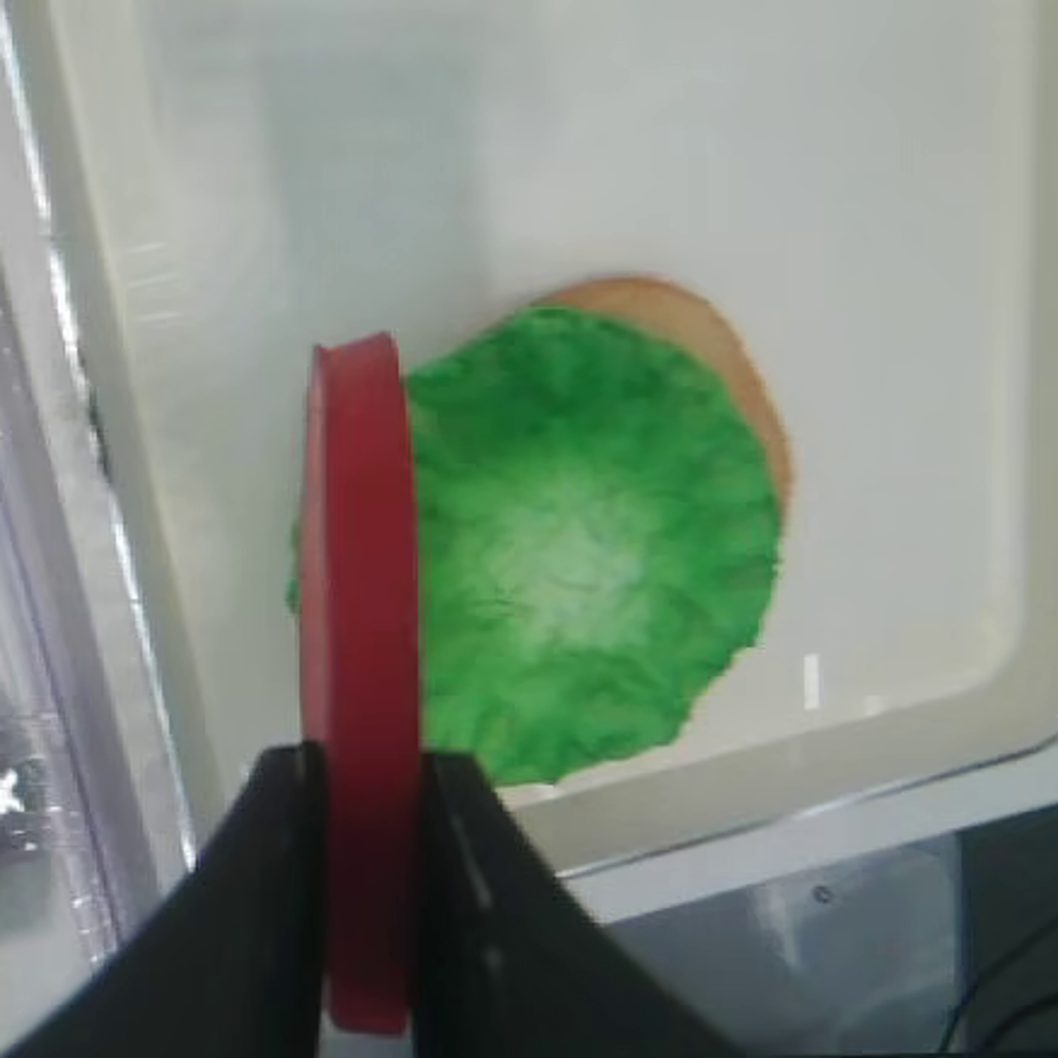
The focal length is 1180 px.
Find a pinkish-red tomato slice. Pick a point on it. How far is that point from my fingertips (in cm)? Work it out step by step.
Where the fingertips would meet: pixel (373, 799), depth ~ 12.1 cm
Pinkish-red tomato slice: pixel (365, 728), depth ~ 10.5 cm
Forward = object depth - fingertip depth = 10.5 - 12.1 = -1.6 cm
Right of the fingertips ~ -0.1 cm
Down from the fingertips ~ -1.0 cm
Straight-line distance = sqrt(forward**2 + right**2 + down**2) = sqrt((-1.6)**2 + (-0.1)**2 + (-1.0)**2) = 1.9 cm
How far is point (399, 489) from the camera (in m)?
0.108
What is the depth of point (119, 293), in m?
0.272
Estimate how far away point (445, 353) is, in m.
0.289
